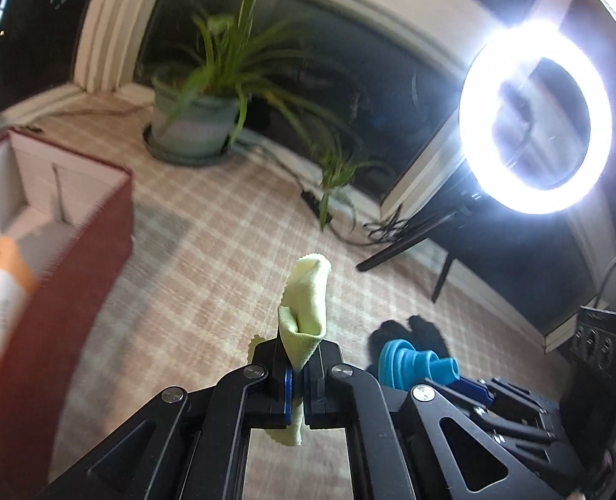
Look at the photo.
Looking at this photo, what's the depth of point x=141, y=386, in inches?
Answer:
6.1
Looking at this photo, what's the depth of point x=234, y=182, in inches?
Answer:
14.8
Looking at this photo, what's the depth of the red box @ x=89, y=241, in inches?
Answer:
4.9
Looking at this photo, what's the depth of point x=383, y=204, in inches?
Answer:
19.6
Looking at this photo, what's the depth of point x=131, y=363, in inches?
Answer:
6.4
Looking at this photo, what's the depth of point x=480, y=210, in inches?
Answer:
12.4
